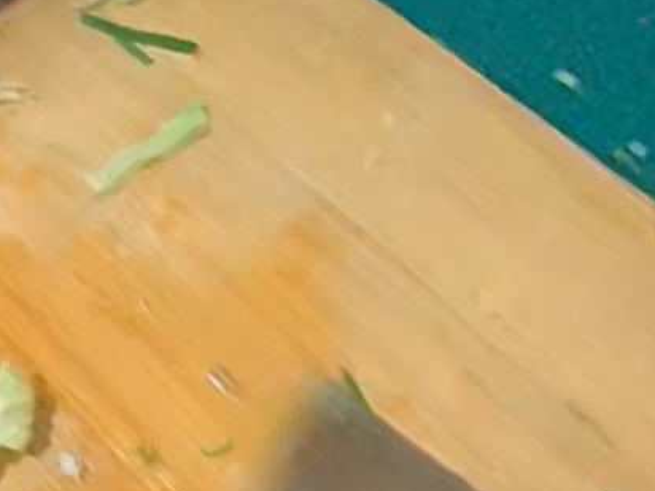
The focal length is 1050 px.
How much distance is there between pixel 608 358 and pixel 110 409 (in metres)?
0.174

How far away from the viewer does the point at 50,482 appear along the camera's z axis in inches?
12.71

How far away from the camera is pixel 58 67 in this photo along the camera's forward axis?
408 millimetres

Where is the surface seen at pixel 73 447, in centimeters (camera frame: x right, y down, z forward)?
(-8.1, 6.5, 33.1)

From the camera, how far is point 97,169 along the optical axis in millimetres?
390

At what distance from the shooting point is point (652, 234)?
426 mm

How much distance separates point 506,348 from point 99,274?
14.3 centimetres

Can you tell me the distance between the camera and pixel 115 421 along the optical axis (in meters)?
0.341

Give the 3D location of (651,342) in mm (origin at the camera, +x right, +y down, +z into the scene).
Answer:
(107, 33, 403)

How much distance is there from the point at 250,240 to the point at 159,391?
0.069 metres

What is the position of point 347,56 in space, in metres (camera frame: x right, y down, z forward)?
(0.006, -0.076, 0.436)

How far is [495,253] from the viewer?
40.9cm

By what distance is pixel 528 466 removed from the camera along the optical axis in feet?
1.198

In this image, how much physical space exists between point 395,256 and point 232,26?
119 mm

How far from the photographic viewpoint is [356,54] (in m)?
0.437

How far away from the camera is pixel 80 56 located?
1.354 feet
